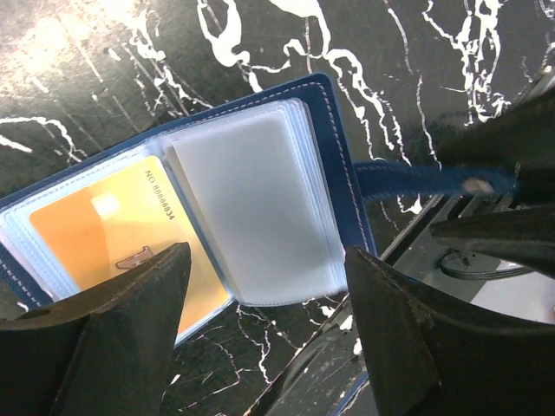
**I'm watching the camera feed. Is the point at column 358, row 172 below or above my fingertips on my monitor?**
above

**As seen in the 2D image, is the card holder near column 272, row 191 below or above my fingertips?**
above

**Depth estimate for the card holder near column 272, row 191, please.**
roughly 14.7 centimeters

